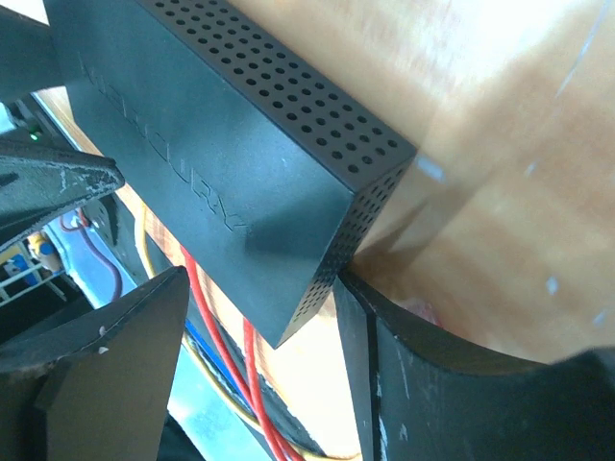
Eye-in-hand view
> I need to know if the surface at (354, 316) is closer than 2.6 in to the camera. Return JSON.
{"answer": false}
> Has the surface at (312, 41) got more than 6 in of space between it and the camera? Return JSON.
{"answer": false}
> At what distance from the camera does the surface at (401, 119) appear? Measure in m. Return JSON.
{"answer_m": 0.102}
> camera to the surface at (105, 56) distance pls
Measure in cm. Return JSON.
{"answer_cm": 14.1}
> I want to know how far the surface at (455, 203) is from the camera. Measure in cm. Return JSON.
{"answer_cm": 10.3}
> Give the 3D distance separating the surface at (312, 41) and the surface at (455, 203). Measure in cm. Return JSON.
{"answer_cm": 5.5}
